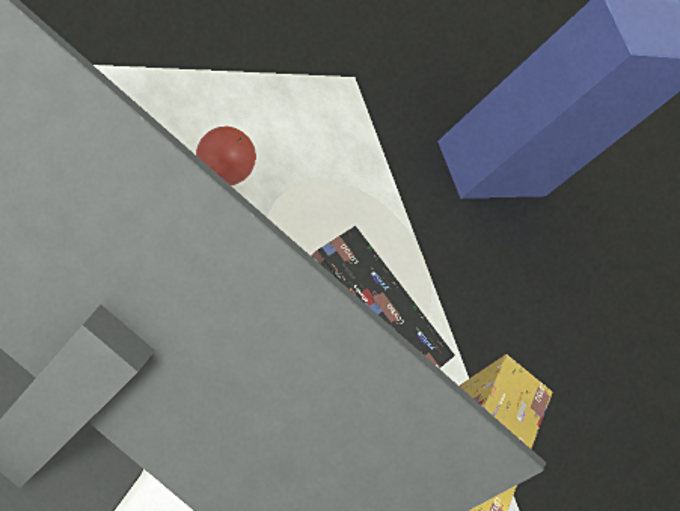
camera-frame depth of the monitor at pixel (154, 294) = 0.92 m
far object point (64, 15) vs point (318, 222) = point (64, 15)
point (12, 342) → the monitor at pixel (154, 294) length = 0.19 m
